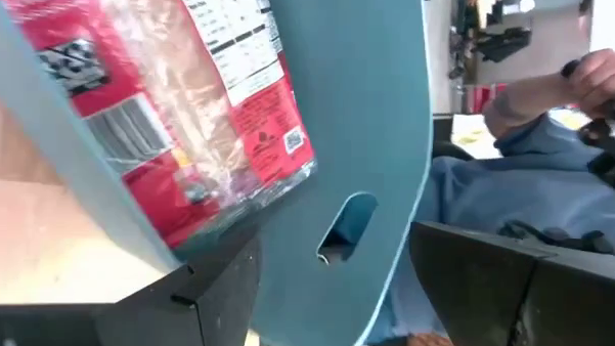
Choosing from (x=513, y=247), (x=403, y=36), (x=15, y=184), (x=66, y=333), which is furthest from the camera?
(x=403, y=36)

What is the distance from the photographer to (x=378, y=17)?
8.21 inches

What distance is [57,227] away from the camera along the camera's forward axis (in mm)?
155

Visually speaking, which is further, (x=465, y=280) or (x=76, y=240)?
(x=76, y=240)

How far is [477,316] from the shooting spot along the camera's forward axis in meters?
0.068

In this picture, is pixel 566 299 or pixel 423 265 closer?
pixel 566 299

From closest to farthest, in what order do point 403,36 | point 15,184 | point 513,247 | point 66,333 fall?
point 66,333, point 513,247, point 15,184, point 403,36

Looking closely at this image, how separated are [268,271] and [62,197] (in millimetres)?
105

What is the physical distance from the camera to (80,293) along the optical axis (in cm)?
16.6

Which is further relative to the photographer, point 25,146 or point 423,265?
point 25,146

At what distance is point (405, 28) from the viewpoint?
20.3cm

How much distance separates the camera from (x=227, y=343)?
0.248 feet

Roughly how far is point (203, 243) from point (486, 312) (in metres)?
0.125

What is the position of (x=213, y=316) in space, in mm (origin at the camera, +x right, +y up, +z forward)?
(-20, -30, 69)

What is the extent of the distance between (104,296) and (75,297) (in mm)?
16

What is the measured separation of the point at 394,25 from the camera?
0.674 feet

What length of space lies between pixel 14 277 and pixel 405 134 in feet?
0.727

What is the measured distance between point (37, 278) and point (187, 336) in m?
0.138

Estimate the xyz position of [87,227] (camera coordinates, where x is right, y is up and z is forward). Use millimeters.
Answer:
(-113, -28, 167)

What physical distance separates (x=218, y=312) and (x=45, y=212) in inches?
5.05

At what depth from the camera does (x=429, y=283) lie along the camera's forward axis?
0.295ft

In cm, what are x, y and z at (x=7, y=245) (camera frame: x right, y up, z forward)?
(-12.9, -3.1, 13.9)

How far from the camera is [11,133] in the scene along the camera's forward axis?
0.449 feet
